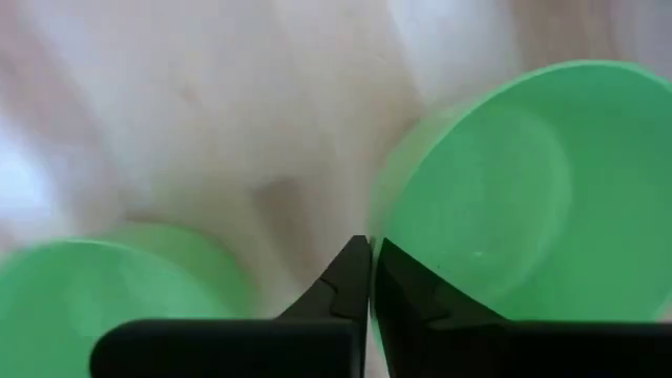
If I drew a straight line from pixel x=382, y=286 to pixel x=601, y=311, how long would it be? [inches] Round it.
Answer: 4 inches
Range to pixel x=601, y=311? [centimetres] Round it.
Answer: 13 centimetres
